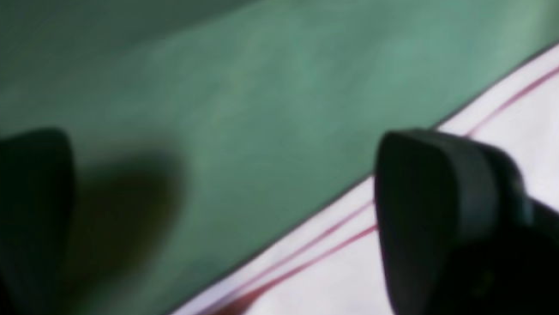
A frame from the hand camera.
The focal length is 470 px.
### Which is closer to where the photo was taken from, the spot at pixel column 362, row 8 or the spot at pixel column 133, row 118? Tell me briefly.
The nearer one is the spot at pixel column 133, row 118.

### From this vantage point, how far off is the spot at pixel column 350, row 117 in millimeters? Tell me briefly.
Close to 184 millimeters.

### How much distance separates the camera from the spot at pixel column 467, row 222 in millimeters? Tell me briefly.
Somewhere near 71 millimeters.

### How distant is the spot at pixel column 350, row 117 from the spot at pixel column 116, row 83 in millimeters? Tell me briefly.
Around 89 millimeters.

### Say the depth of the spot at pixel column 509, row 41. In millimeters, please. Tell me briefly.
About 231 millimeters from the camera.

